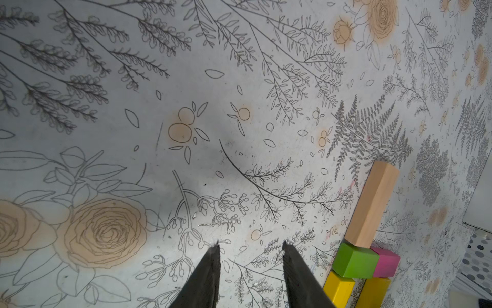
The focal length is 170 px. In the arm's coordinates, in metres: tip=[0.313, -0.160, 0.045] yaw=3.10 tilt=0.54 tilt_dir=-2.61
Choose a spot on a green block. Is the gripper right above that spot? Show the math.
Green block: at (356, 260)
Where the gripper would land: (227, 221)
Gap right in the image ≈ 0.138 m
Gap up in the image ≈ -0.070 m
Image right, in the arm's axes = (cos(yaw), sin(yaw)) = (cos(3.10), sin(3.10)) = (-0.999, 0.042)
Image up, in the arm's axes = (-sin(yaw), cos(yaw)) = (-0.042, -0.999)
Move = gap right * image right + gap up * image up = 0.138 * (-0.999, 0.042) + (-0.070) * (-0.042, -0.999) = (-0.135, 0.076) m
New position = tip + move = (0.313, -0.160) + (-0.135, 0.076) = (0.178, -0.084) m
Distance to move = sqrt((-0.135)^2 + 0.076^2) = 0.155 m
Lined up (within 0.02 m)? 0.155 >= 0.02, so no
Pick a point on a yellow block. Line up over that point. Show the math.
Yellow block: at (339, 286)
Where the gripper would land: (227, 221)
Gap right in the image ≈ 0.119 m
Gap up in the image ≈ -0.095 m
Image right, in the arm's axes = (cos(yaw), sin(yaw)) = (cos(3.10), sin(3.10)) = (-0.999, 0.042)
Image up, in the arm's axes = (-sin(yaw), cos(yaw)) = (-0.042, -0.999)
Move = gap right * image right + gap up * image up = 0.119 * (-0.999, 0.042) + (-0.095) * (-0.042, -0.999) = (-0.115, 0.100) m
New position = tip + move = (0.313, -0.160) + (-0.115, 0.100) = (0.198, -0.060) m
Distance to move = sqrt((-0.115)^2 + 0.100^2) = 0.152 m
Already lined up (within 0.02 m)? 0.152 >= 0.02, so no
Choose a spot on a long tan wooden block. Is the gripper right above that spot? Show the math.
Long tan wooden block: at (383, 174)
Where the gripper would land: (227, 221)
Gap right in the image ≈ 0.164 m
Gap up in the image ≈ 0.015 m
Image right, in the arm's axes = (cos(yaw), sin(yaw)) = (cos(3.10), sin(3.10)) = (-0.999, 0.042)
Image up, in the arm's axes = (-sin(yaw), cos(yaw)) = (-0.042, -0.999)
Move = gap right * image right + gap up * image up = 0.164 * (-0.999, 0.042) + 0.015 * (-0.042, -0.999) = (-0.164, -0.008) m
New position = tip + move = (0.313, -0.160) + (-0.164, -0.008) = (0.149, -0.168) m
Distance to move = sqrt((-0.164)^2 + (-0.008)^2) = 0.164 m
Lined up (within 0.02 m)? 0.164 >= 0.02, so no
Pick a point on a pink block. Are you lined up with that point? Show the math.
Pink block: at (387, 266)
Where the gripper would land: (227, 221)
Gap right in the image ≈ 0.211 m
Gap up in the image ≈ -0.108 m
Image right, in the arm's axes = (cos(yaw), sin(yaw)) = (cos(3.10), sin(3.10)) = (-0.999, 0.042)
Image up, in the arm's axes = (-sin(yaw), cos(yaw)) = (-0.042, -0.999)
Move = gap right * image right + gap up * image up = 0.211 * (-0.999, 0.042) + (-0.108) * (-0.042, -0.999) = (-0.206, 0.117) m
New position = tip + move = (0.313, -0.160) + (-0.206, 0.117) = (0.107, -0.043) m
Distance to move = sqrt((-0.206)^2 + 0.117^2) = 0.237 m
Lined up (within 0.02 m)? 0.237 >= 0.02, so no
